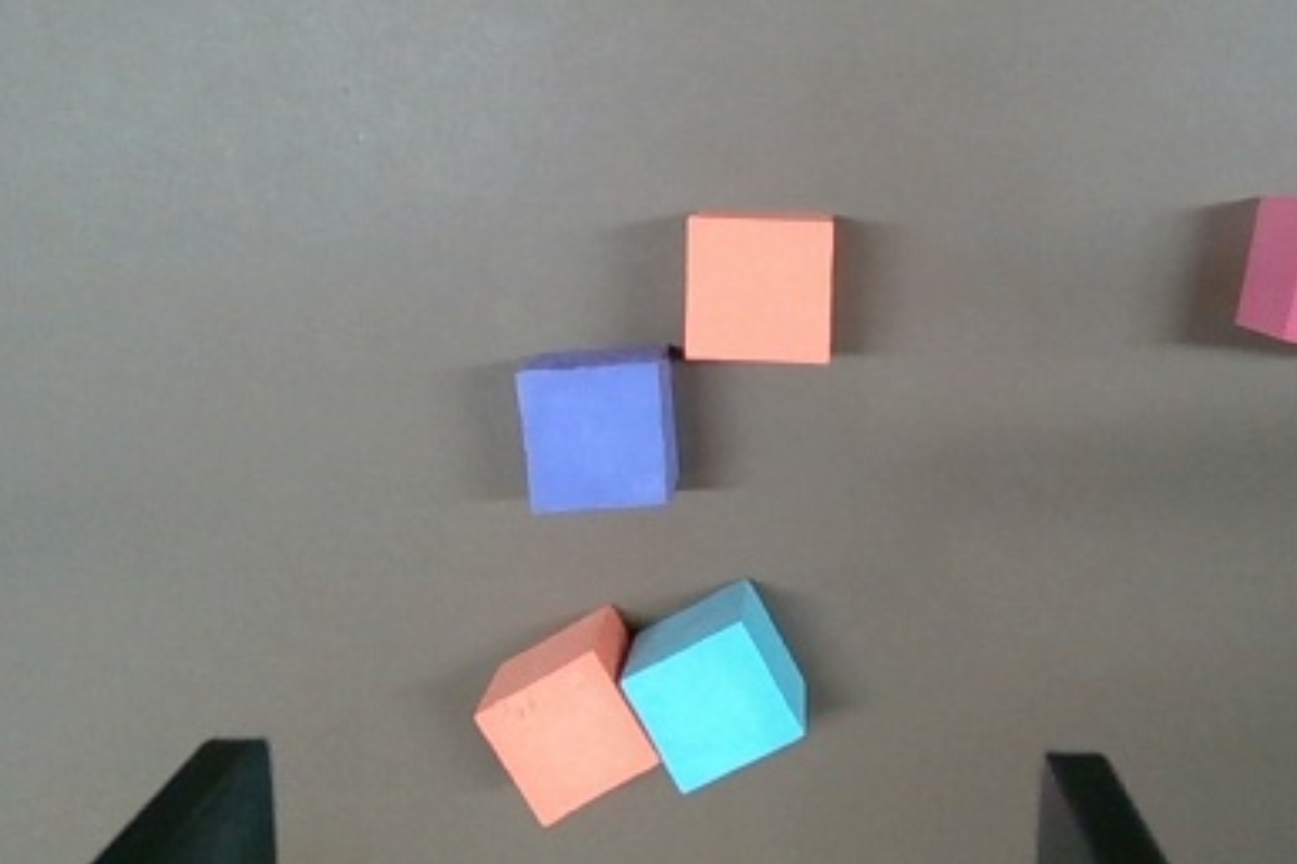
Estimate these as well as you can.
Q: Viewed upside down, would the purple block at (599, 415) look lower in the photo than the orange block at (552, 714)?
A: yes
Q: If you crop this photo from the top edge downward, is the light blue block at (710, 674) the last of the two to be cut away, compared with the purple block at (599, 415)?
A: yes
